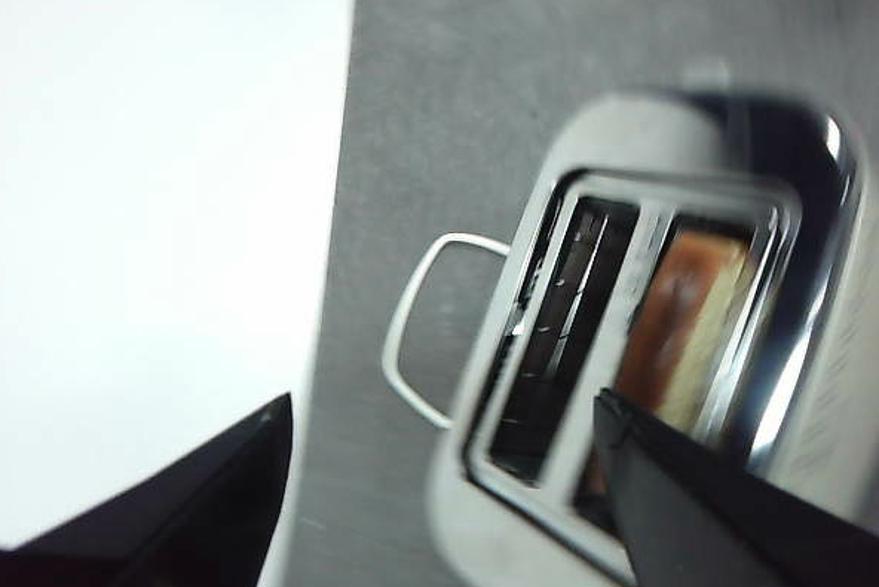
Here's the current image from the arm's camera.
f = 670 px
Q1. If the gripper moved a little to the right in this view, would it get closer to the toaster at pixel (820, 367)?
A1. yes

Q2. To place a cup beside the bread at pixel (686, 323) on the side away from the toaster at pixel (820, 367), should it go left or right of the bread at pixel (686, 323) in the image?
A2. left

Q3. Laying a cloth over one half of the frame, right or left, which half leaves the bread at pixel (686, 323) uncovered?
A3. left

